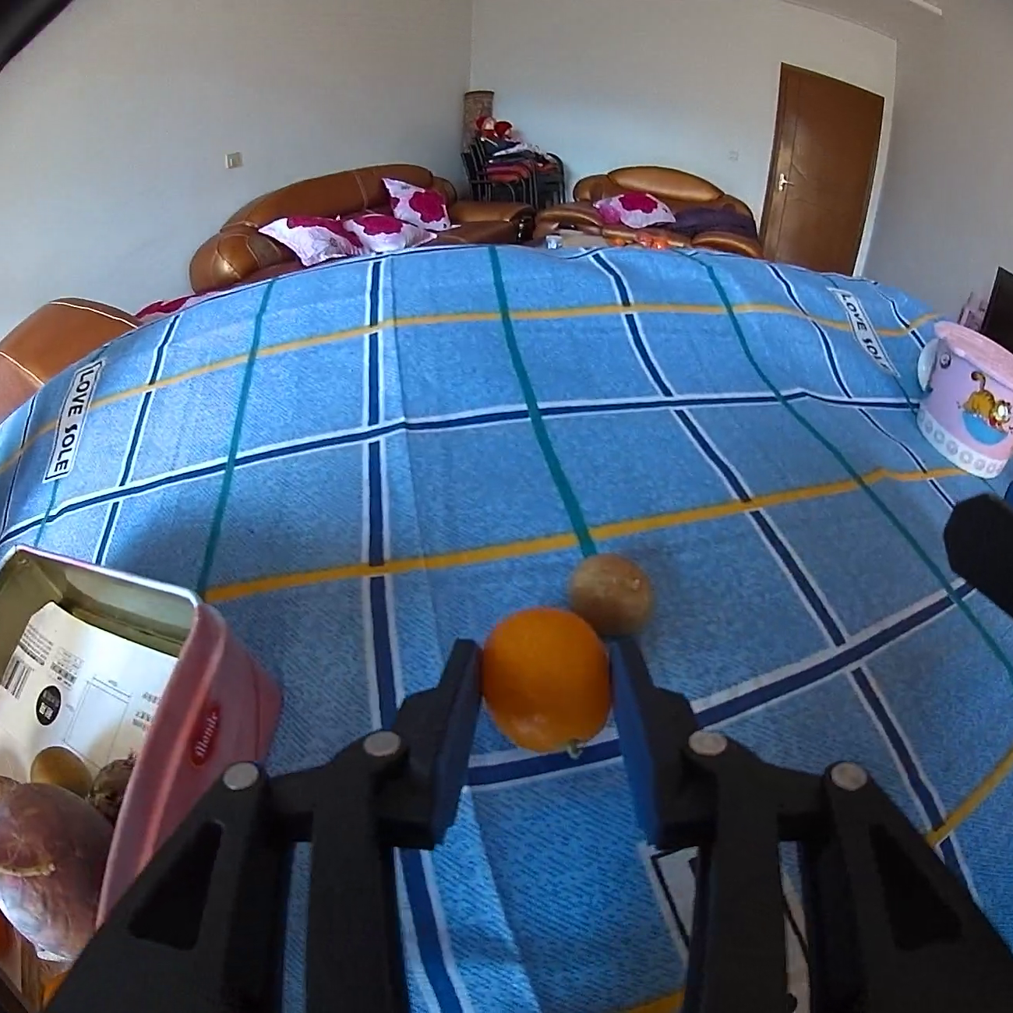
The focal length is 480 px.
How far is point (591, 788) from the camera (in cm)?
11.7
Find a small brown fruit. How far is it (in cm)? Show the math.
Pixel: (608, 589)
Edge pixels: (579, 565), (645, 623)
Size in the image = sqrt((645 - 579)**2 + (623 - 565)**2) = 88 px
Physical size ~ 2.8 cm
Distance = focal length * physical size / size in the image = 480 * 2.8 / 88 = 15.3 cm
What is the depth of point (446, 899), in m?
0.093
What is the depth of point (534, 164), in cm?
280.1
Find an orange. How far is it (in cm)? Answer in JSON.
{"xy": [543, 662], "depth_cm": 11.2}
